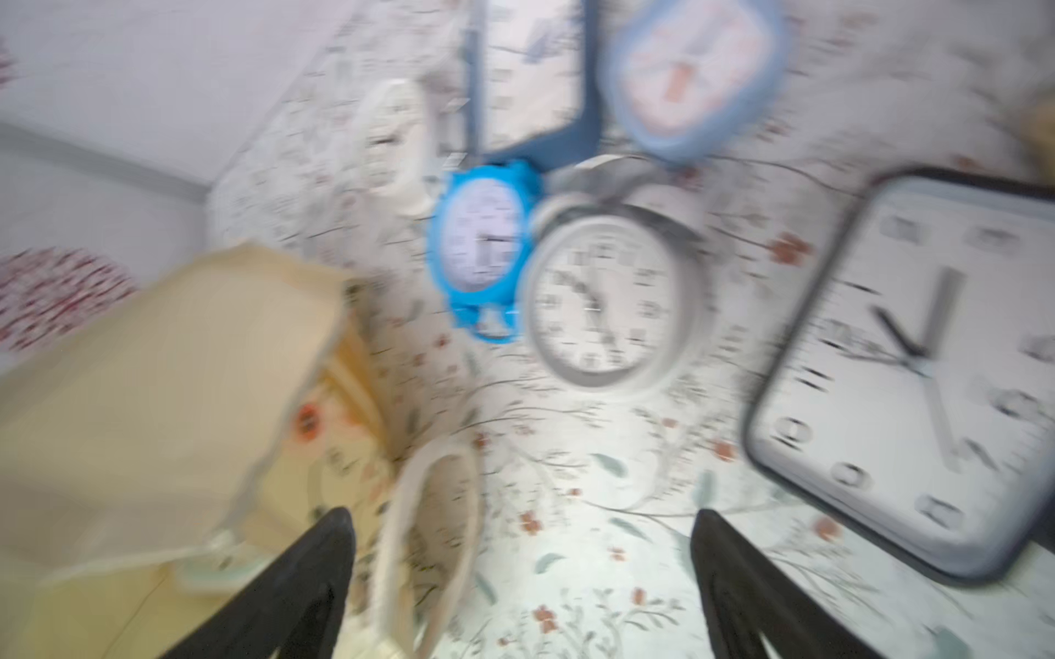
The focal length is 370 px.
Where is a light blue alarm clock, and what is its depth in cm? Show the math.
Location: (694, 62)
Edges: (601, 81), (778, 81)
Size in pixels = 778 - 601 = 177 px
Physical size ≈ 10.1 cm
Depth = focal length · physical size / size in pixels = 370 · 10.1 / 177 = 21.1 cm
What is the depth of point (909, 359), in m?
0.183
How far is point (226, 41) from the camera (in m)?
0.523
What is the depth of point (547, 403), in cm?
29.3
